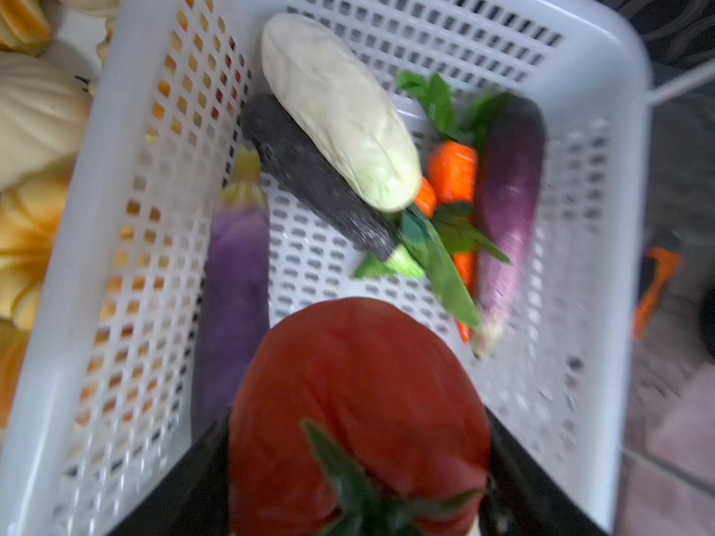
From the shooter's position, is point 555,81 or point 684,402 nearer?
point 555,81

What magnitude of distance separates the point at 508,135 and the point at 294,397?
0.672ft

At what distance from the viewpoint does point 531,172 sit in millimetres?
195

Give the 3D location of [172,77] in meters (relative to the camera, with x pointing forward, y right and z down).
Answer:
(0.137, -0.084, -0.081)

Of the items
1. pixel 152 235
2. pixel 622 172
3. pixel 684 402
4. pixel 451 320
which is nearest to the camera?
pixel 152 235

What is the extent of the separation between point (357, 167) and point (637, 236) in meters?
0.159

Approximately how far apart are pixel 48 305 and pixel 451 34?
0.239 meters

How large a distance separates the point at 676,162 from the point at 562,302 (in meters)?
0.267

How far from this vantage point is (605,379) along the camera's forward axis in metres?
0.167

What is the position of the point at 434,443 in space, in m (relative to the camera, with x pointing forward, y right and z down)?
(0.066, 0.016, 0.034)

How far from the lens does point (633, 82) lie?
17.6cm

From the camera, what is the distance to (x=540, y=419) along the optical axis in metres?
0.191

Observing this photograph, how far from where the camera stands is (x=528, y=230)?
0.651 feet

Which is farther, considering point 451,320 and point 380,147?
point 451,320

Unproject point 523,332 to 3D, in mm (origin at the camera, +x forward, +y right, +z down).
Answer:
(209, 111, 40)

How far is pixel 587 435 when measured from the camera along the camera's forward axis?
170 mm

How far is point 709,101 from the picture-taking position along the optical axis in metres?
0.322

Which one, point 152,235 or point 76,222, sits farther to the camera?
point 152,235

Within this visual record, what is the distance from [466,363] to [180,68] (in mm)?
260

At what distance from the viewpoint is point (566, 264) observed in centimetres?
19.1

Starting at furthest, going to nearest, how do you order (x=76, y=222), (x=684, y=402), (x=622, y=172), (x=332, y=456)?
(x=684, y=402) → (x=622, y=172) → (x=76, y=222) → (x=332, y=456)

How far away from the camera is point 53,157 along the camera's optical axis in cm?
16.7

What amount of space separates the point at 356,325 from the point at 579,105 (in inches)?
8.69
